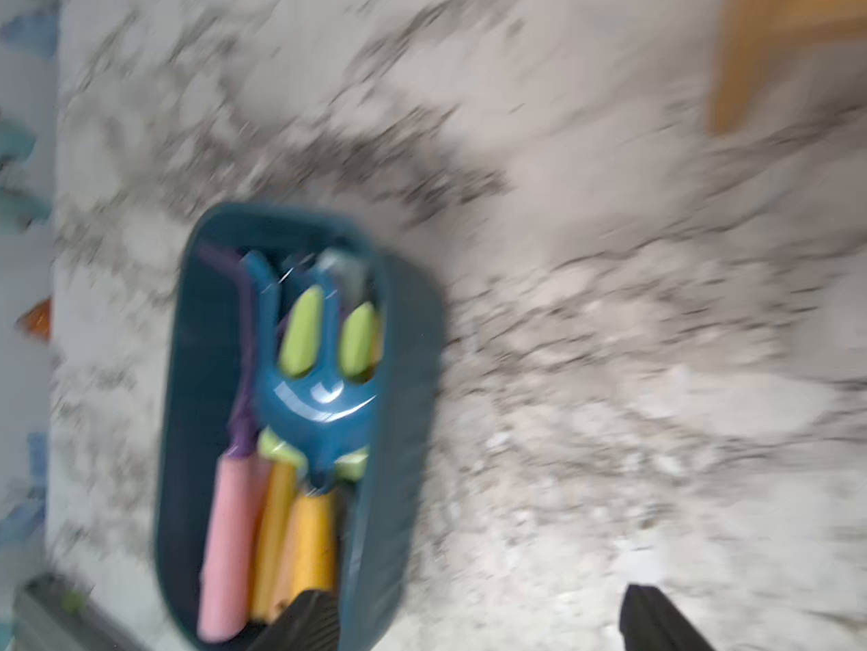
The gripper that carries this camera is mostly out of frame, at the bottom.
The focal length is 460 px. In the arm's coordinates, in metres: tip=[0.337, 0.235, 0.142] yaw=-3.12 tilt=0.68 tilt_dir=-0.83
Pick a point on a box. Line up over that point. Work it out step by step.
Box: at (402, 448)
Going straight down, the gripper lands at: (613, 484)
Offset right in the image ~ -0.090 m
Offset up in the image ~ 0.013 m
Image right, in the arm's axes = (cos(yaw), sin(yaw)) = (cos(-3.12), sin(-3.12)) = (-1.000, -0.022)
Image up, in the arm's axes = (-sin(yaw), cos(yaw)) = (0.022, -1.000)
Move = offset right * image right + offset up * image up = -0.090 * (-1.000, -0.022) + 0.013 * (0.022, -1.000) = (0.090, -0.011) m
New position = tip + move = (0.337, 0.235) + (0.090, -0.011) = (0.427, 0.224) m
Distance to move = sqrt(0.090**2 + (-0.011)**2) = 0.091 m
Already lined up (within 0.02 m)? 0.091 >= 0.02, so no
